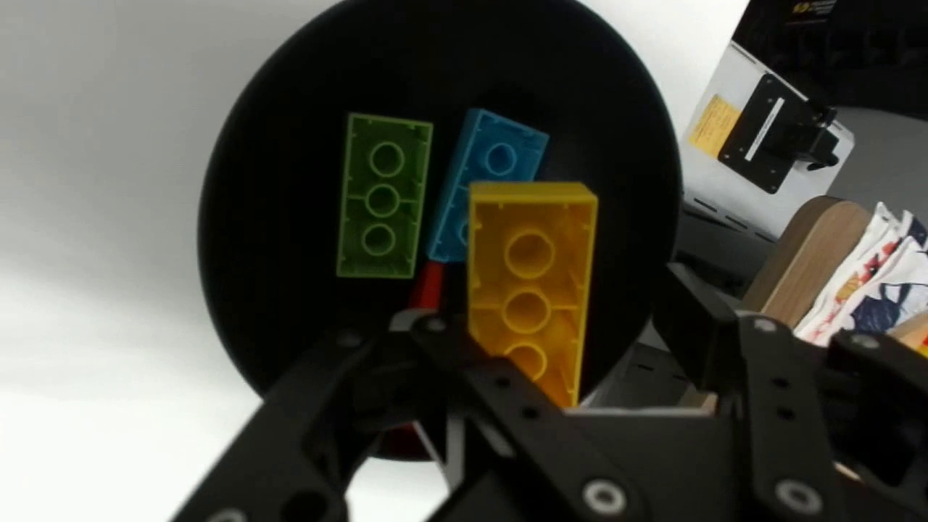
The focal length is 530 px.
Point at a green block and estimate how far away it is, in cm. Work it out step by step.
Position in the image: (388, 142)
Edge pixels: (375, 277), (390, 118)
Size in pixels = √((390 − 375)² + (277 − 118)²) = 160 px
Physical size ≈ 6.3 cm
Distance = focal length × physical size ÷ size in pixels = 530 × 6.3 ÷ 160 = 20.9 cm
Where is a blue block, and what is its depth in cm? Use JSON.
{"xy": [501, 146], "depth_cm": 21.4}
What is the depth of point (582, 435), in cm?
7.8
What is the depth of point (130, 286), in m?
0.212
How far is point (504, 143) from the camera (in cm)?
21.3
